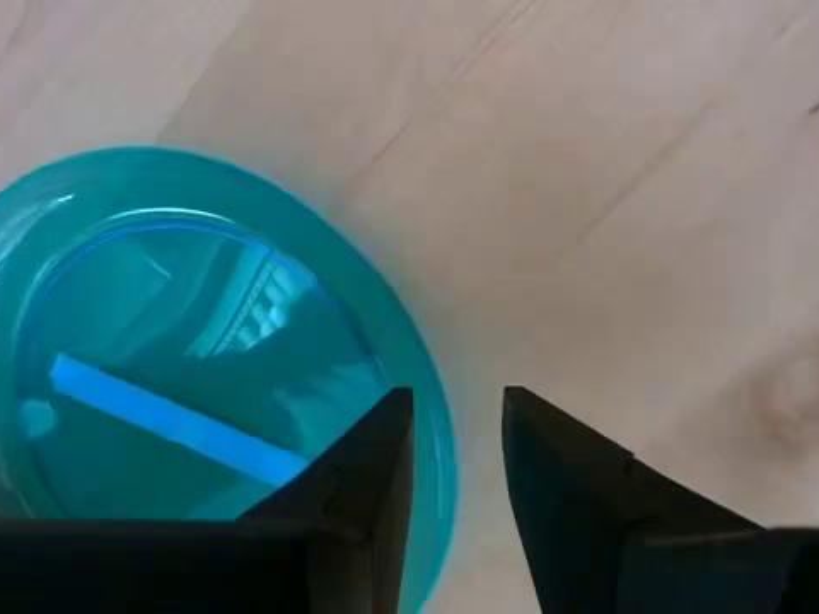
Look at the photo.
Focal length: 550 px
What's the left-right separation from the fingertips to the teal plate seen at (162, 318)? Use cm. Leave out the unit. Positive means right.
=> -7.4
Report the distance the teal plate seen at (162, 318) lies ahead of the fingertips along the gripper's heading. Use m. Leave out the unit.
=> 0.039
